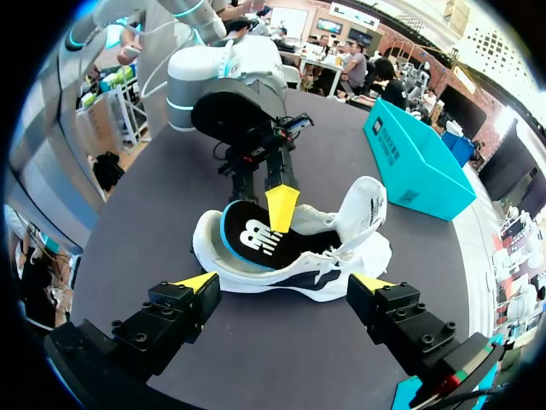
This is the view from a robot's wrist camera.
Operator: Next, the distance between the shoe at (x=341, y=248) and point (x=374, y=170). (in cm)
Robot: roughly 37.2 centimetres
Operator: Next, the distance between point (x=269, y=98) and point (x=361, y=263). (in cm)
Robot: roughly 22.4 centimetres
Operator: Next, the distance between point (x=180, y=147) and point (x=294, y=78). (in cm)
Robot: roughly 113.6 centimetres
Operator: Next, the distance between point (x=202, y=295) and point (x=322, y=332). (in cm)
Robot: roughly 21.6 centimetres
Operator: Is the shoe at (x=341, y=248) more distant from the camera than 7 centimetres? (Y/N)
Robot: Y
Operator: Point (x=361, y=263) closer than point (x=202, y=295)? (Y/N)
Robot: N
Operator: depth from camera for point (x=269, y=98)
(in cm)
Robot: roughly 17.7 centimetres
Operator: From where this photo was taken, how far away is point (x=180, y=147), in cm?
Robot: roughly 36.9 centimetres
